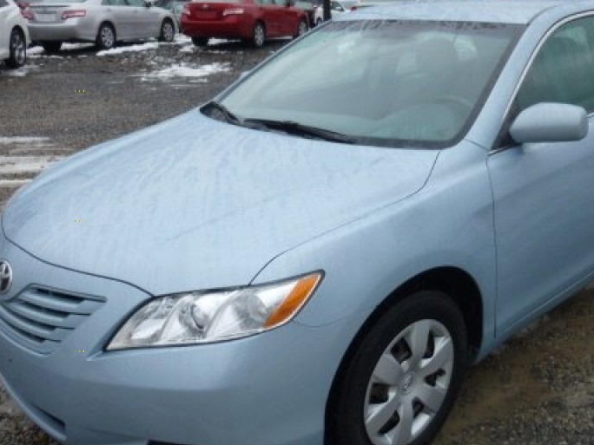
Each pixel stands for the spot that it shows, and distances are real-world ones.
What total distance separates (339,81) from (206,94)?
8412 millimetres

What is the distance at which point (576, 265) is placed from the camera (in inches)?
128

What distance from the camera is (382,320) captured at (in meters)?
2.35

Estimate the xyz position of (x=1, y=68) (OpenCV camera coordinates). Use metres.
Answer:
(-5.49, -2.85, 14.53)

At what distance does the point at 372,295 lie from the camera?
2268 millimetres

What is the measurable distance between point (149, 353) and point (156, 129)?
1694mm

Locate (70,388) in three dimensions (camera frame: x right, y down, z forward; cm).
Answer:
(-66, 49, 224)

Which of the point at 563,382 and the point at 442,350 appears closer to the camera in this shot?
the point at 442,350

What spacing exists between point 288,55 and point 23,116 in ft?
23.5

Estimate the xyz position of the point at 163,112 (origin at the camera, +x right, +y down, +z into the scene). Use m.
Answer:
(-1.76, -1.46, 10.21)

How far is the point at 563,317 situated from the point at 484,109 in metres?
1.46

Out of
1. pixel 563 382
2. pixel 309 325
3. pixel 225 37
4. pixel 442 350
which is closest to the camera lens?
pixel 309 325

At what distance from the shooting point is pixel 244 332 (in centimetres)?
210

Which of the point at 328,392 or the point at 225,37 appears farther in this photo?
the point at 225,37

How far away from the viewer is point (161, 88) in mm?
12506

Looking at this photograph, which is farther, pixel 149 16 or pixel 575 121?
pixel 149 16

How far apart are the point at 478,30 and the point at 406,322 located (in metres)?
1.51

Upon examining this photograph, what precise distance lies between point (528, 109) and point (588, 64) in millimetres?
848

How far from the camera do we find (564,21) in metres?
3.35

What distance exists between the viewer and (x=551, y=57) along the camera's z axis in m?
3.21

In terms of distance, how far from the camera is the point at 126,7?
18.0 metres

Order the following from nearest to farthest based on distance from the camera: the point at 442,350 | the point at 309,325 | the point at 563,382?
the point at 309,325 → the point at 442,350 → the point at 563,382

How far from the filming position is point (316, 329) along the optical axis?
216 centimetres
